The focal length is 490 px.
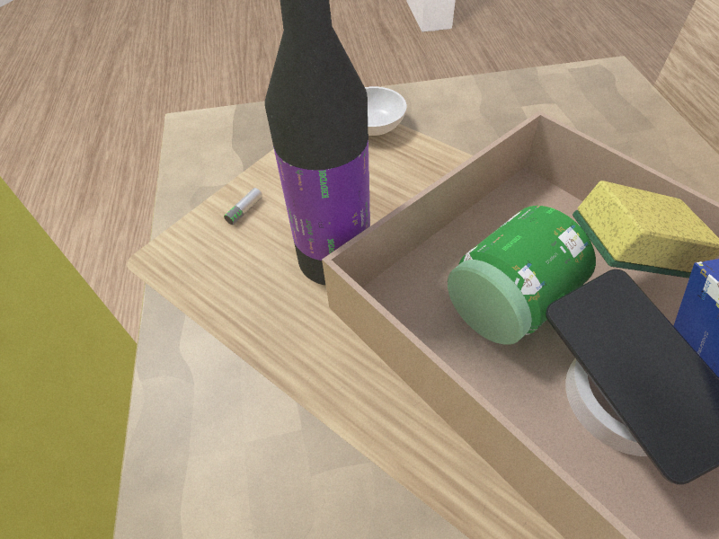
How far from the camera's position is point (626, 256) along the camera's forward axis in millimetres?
376

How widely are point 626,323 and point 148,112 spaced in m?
2.074

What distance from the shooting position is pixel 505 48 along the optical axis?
2.220 meters

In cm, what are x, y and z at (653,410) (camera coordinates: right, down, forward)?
(20.3, 9.8, 33.7)

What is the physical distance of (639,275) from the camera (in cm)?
47.7

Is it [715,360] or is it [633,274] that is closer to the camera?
[715,360]

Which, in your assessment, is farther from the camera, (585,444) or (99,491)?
(99,491)

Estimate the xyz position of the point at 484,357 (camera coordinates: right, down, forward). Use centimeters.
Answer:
(11.0, 7.7, 42.9)

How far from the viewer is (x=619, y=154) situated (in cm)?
47.8

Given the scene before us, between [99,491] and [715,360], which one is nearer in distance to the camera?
[715,360]

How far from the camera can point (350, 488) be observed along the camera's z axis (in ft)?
1.215

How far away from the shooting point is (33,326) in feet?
2.439

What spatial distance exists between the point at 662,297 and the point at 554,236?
15.1 centimetres

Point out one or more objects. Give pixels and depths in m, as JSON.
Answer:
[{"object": "sponge", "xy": [645, 230], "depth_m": 0.360}, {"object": "jar", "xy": [520, 273], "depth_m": 0.379}, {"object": "phone", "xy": [643, 373], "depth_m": 0.348}, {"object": "battery", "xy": [243, 206], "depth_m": 0.539}]

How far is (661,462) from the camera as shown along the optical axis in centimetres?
32.4

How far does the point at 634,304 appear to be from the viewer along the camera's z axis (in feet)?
1.207

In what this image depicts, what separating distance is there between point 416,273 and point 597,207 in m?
0.172

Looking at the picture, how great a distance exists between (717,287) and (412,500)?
259 mm
